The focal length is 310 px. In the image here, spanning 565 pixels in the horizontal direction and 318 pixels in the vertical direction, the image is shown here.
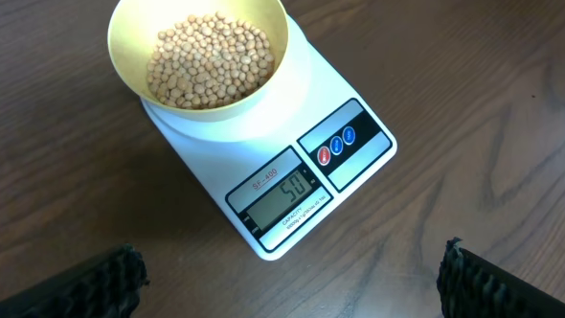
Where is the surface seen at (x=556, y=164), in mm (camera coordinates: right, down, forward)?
(267, 5, 289)

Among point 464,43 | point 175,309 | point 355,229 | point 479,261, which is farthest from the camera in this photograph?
point 464,43

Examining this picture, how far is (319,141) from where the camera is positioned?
0.258 m

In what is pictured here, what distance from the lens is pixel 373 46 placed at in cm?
31.6

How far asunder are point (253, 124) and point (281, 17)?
8.2 cm

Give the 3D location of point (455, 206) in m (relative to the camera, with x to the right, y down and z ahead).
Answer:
(0.153, 0.042, 0.269)

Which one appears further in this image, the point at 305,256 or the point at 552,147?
the point at 552,147

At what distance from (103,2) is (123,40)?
0.141 m

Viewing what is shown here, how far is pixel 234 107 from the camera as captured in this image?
20.8 cm

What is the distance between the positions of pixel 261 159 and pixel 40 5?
267 mm

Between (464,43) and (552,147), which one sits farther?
(464,43)

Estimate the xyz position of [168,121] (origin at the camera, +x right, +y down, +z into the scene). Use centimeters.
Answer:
(-8.9, -3.0, 24.5)

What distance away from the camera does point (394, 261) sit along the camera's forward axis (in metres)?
0.251

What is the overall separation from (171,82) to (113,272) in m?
0.171

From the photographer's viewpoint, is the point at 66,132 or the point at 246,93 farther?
the point at 66,132

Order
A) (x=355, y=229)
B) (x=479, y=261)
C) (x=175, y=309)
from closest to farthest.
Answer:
(x=479, y=261)
(x=175, y=309)
(x=355, y=229)

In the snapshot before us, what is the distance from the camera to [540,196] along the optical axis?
0.277 meters

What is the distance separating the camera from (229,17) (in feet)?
0.845

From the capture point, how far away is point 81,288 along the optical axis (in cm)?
7.3

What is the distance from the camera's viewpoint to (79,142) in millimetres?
264

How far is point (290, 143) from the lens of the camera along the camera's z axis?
254 millimetres

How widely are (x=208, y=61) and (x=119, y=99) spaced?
0.325ft

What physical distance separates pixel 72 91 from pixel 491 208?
387 mm
